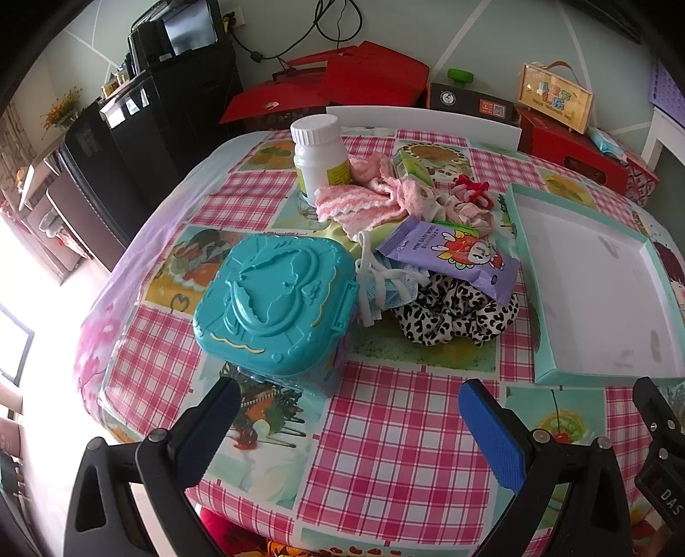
true distance pixel (356, 453) to pixel (284, 198)	0.29 metres
estimated depth of pixel (263, 442)	0.16 metres
pixel (313, 300) to pixel (129, 319) straight line	0.26 metres
sensor-to-pixel (284, 198) distance	0.31 metres
camera-to-pixel (129, 319) distance	0.23 metres
measured depth of pixel (328, 225)	0.27 metres
pixel (251, 154) to pixel (263, 442) dist	0.44 metres
further back: pixel (313, 300) or pixel (356, 453)	pixel (356, 453)
